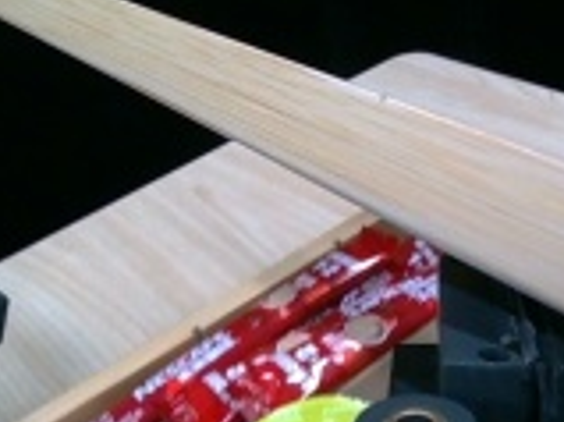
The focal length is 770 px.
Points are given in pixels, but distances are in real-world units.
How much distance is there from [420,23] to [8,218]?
741 millimetres

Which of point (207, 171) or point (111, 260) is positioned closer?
point (111, 260)

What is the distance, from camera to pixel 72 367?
1.407ft

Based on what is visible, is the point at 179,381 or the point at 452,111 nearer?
the point at 179,381

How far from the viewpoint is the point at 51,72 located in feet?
3.42

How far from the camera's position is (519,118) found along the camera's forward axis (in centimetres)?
52.8

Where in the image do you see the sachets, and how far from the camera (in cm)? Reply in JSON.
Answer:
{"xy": [239, 370], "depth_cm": 27.4}

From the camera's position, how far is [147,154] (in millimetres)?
1140

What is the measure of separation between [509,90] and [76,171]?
685 millimetres

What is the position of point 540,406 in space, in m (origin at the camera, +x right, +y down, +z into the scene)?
(0.027, 0.020, 0.076)

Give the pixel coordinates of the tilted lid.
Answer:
[491, 211]

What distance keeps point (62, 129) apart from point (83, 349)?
67.6 centimetres

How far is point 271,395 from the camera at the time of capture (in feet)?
0.84

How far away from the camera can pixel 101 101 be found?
1.09 m

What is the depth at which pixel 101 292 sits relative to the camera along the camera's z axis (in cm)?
47.9

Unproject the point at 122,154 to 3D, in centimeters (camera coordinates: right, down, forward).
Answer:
(-20.8, -7.4, 112.2)

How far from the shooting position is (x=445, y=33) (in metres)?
1.41

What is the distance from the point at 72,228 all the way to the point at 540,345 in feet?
1.62
